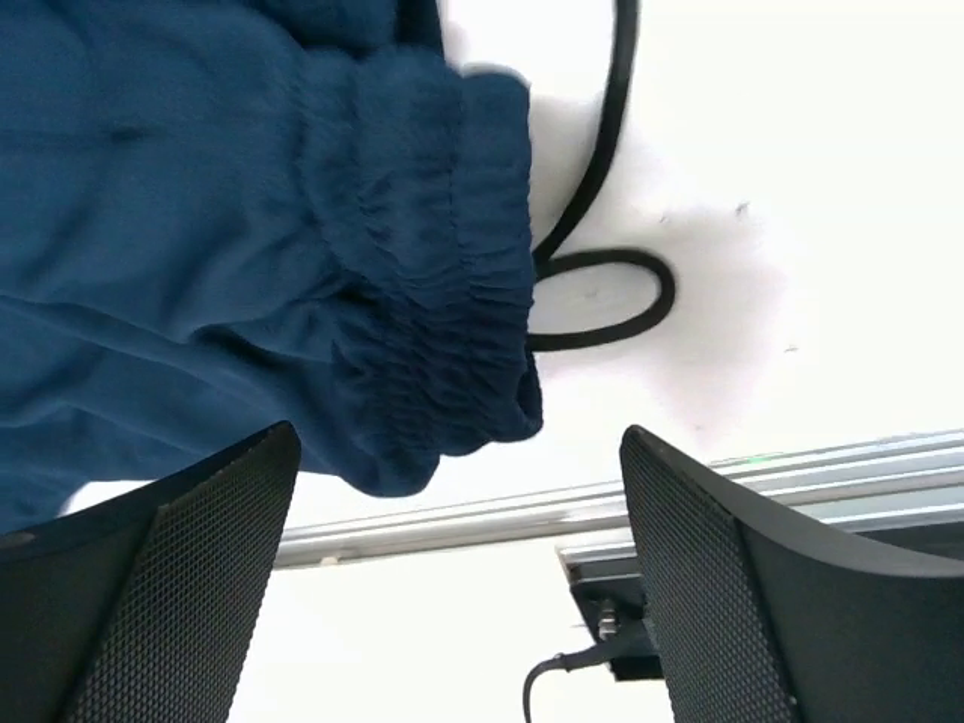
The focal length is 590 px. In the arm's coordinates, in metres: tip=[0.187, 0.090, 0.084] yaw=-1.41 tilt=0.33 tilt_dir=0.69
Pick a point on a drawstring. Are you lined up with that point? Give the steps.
Drawstring: pixel (666, 288)
Spot straight below the gripper: (464, 413)
Gap right in the image ≈ 0.056 m
Gap up in the image ≈ 0.009 m
Image right, in the arm's axes = (cos(yaw), sin(yaw)) = (cos(-1.41), sin(-1.41)) = (0.160, -0.987)
Image up, in the arm's axes = (-sin(yaw), cos(yaw)) = (0.987, 0.160)
Move = gap right × image right + gap up × image up = 0.056 × (0.160, -0.987) + 0.009 × (0.987, 0.160) = (0.018, -0.054) m
Goal = tip + move = (0.187, 0.090) + (0.018, -0.054) = (0.205, 0.036) m
Distance to move = √(0.018² + (-0.054)²) = 0.057 m
Lined up (within 0.02 m)? 0.057 ≥ 0.02, so no
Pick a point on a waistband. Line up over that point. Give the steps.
Waistband: pixel (437, 271)
Spot straight below the gripper: (464, 413)
Gap right in the image ≈ -0.007 m
Gap up in the image ≈ 0.038 m
Image right, in the arm's axes = (cos(yaw), sin(yaw)) = (cos(-1.41), sin(-1.41)) = (0.160, -0.987)
Image up, in the arm's axes = (-sin(yaw), cos(yaw)) = (0.987, 0.160)
Move = gap right × image right + gap up × image up = -0.007 × (0.160, -0.987) + 0.038 × (0.987, 0.160) = (0.036, 0.013) m
Goal = tip + move = (0.187, 0.090) + (0.036, 0.013) = (0.223, 0.103) m
Distance to move = √(0.036² + 0.013²) = 0.038 m
Already lined up (within 0.02 m)? 0.038 ≥ 0.02, so no
